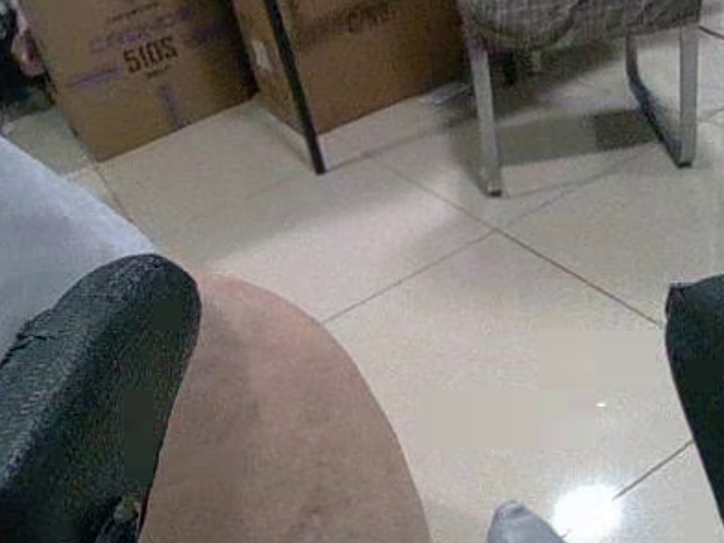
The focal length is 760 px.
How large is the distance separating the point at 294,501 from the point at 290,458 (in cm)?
3.7

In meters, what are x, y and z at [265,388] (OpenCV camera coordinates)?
(-0.073, 0.088, 0.577)

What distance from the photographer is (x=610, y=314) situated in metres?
1.094

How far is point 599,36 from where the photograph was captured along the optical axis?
3.974ft

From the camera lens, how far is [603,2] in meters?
1.172

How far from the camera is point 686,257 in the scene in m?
1.154

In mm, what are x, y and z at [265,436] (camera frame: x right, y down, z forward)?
(-68, 115, 534)

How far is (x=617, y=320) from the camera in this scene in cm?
108.0

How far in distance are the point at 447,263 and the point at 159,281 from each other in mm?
1203

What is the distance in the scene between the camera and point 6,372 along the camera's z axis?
72 mm

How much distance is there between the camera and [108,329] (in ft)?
0.253

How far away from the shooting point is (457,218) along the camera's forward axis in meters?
1.384

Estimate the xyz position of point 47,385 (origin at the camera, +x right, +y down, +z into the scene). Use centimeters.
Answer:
(-2.8, 1.0, 6.8)

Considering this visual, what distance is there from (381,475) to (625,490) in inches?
18.36

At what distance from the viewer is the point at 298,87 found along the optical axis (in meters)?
1.557
